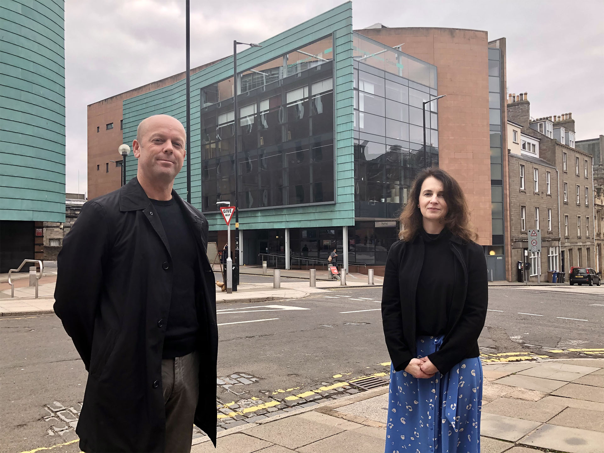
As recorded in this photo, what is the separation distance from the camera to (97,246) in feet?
7.44

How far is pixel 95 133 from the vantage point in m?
60.8

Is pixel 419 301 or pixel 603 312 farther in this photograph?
pixel 603 312

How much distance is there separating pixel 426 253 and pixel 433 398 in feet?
3.03

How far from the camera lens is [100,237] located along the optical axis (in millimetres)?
2279

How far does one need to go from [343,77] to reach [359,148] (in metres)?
4.45

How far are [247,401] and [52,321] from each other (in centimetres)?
746

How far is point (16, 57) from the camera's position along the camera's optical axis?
76.0 feet

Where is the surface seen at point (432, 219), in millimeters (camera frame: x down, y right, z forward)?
(-50, 881, 3197)

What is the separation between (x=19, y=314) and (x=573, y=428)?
479 inches

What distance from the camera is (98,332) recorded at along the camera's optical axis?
2.29m

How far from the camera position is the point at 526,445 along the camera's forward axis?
3.93 m

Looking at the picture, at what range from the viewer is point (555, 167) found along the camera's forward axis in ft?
148

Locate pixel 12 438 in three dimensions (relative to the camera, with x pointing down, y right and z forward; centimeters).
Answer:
(191, -261, 428)

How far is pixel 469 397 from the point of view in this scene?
2926mm

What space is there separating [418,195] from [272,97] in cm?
3200

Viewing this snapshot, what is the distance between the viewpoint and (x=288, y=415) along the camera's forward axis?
484cm

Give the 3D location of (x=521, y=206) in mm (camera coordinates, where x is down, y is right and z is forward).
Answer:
(-1667, 18634, 40250)

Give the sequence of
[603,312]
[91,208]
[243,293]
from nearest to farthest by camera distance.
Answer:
[91,208] → [603,312] → [243,293]

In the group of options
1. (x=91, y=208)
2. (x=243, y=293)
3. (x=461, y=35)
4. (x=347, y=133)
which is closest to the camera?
(x=91, y=208)

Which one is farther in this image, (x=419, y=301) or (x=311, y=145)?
(x=311, y=145)

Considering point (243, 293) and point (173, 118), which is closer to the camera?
point (173, 118)

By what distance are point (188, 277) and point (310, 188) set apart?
1156 inches
